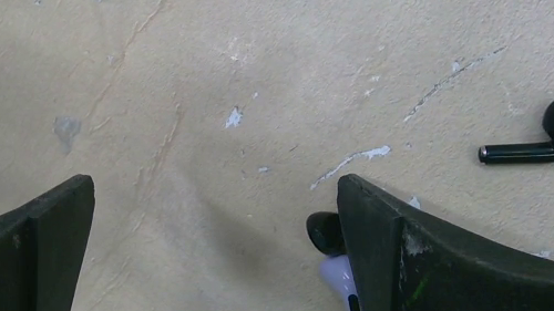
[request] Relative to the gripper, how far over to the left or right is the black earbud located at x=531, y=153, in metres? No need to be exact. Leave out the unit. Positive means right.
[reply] 0.09
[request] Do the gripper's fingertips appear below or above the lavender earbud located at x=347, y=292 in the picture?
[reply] above
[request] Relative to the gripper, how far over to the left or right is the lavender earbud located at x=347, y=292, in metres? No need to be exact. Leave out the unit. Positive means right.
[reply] 0.05
